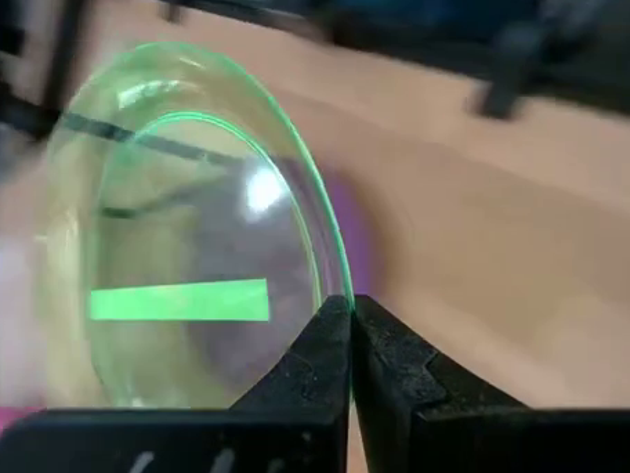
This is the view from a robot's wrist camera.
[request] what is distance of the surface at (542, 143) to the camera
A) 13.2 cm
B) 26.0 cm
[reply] B
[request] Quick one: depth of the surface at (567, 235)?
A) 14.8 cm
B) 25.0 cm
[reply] B
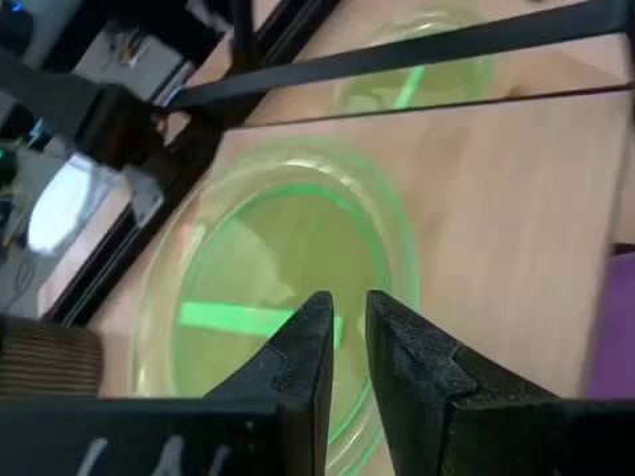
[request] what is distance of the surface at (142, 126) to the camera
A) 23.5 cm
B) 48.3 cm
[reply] B
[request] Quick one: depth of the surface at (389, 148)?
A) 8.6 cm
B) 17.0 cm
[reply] B
